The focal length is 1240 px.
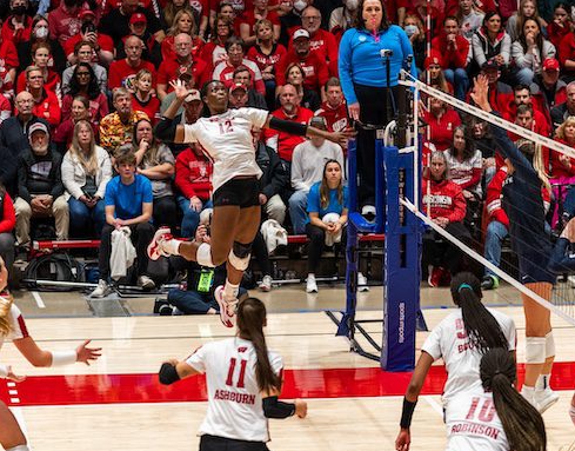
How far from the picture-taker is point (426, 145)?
444 inches

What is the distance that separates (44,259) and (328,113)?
13.1ft

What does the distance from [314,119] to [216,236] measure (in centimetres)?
137

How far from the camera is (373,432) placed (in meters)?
9.30

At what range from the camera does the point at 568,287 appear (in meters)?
13.3

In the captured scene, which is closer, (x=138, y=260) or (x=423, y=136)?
(x=423, y=136)

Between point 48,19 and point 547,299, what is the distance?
9.65m

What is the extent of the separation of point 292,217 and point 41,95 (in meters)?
3.41

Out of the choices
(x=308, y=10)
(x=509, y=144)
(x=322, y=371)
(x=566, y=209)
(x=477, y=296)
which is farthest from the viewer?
(x=308, y=10)

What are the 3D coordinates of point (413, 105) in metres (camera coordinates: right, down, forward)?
(1.16, -1.10, 11.33)

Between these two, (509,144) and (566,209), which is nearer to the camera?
(509,144)

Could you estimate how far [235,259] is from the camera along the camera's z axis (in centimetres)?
1095

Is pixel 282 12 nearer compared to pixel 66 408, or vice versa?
pixel 66 408

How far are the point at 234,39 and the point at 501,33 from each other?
3673 mm

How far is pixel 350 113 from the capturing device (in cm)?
1135

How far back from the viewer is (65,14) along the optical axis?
1658cm

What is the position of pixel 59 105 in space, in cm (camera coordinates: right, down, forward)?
(-280, -147, 1526)

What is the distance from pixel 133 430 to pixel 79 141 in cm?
587

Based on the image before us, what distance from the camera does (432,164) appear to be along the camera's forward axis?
1450cm

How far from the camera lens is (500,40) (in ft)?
54.2

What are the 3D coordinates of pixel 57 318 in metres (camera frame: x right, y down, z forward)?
(-2.43, 0.98, 13.11)

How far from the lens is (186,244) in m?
11.2

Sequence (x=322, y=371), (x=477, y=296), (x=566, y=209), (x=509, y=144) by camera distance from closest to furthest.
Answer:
(x=477, y=296) → (x=509, y=144) → (x=322, y=371) → (x=566, y=209)
